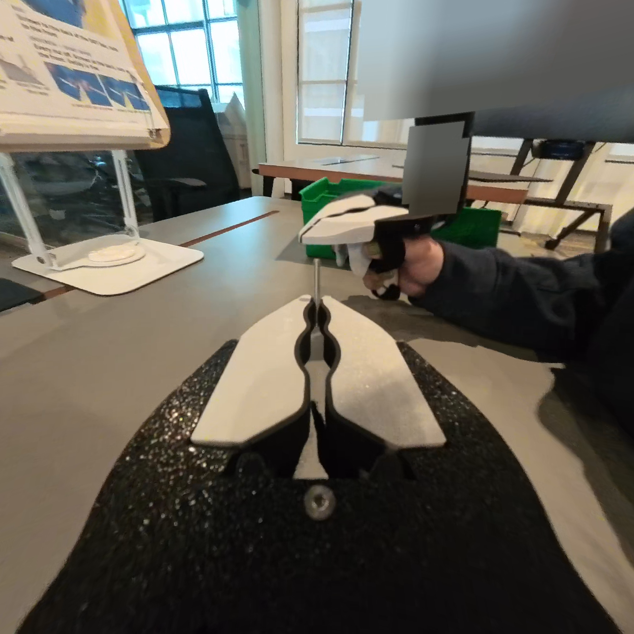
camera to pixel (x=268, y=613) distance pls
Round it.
About 0.04 metres
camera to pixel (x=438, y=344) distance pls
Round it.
About 0.28 metres
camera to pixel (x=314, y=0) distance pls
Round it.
About 3.26 metres
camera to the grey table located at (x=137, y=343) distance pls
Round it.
About 0.26 metres
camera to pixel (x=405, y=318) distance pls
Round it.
About 0.31 metres
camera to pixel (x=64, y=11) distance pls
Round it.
About 0.32 metres
